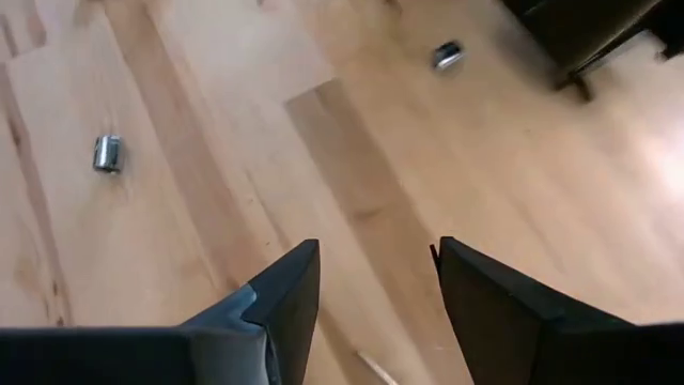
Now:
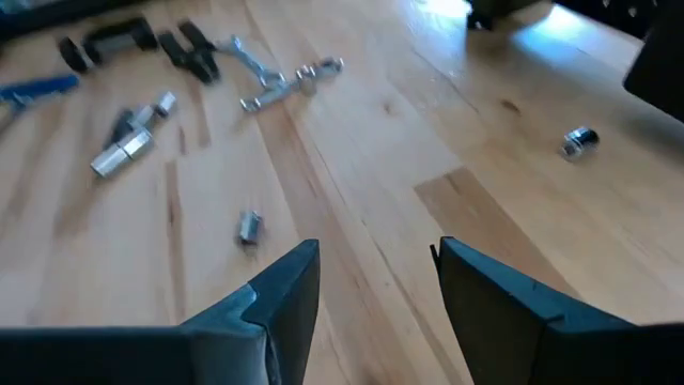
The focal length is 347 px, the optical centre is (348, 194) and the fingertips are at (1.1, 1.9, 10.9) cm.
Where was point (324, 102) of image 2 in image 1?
out of view
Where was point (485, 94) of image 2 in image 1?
out of view
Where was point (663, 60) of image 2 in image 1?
out of view
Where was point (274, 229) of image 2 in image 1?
[138, 153]
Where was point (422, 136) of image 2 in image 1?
[296, 37]
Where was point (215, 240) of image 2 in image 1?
[73, 165]
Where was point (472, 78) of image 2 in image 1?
out of view
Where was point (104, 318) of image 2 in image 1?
out of view
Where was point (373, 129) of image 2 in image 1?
[244, 26]
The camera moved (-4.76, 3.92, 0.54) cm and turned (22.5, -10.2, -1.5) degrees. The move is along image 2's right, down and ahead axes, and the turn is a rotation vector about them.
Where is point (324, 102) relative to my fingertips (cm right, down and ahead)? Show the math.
Match in image 1: out of view, so can't triangulate
Depth by eye ≈ 32.5 cm
Right of the camera = (x - centre x) * depth / focal length = (324 - 348) * 32.5 / 347 = -2.2 cm
Down from the camera = (y - centre y) * depth / focal length = (102 - 194) * 32.5 / 347 = -8.6 cm
From the fingertips = (right, down, depth) - fingertips = (-2.2, -8.6, 32.5) - (1.1, 1.9, 10.9) = (-3.3, -10.5, 21.6) cm
Would closing now pinch that exact spot? no
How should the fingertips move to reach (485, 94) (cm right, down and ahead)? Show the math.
Match in image 1: out of view, so can't triangulate
Depth by eye ≈ 30.5 cm
Right of the camera = (x - centre x) * depth / focal length = (485 - 348) * 30.5 / 347 = 12.0 cm
Down from the camera = (y - centre y) * depth / focal length = (94 - 194) * 30.5 / 347 = -8.8 cm
From the fingertips = (right, down, depth) - fingertips = (12.0, -8.8, 30.5) - (1.1, 1.9, 10.9) = (10.9, -10.7, 19.6) cm
Would closing now pinch that exact spot? no
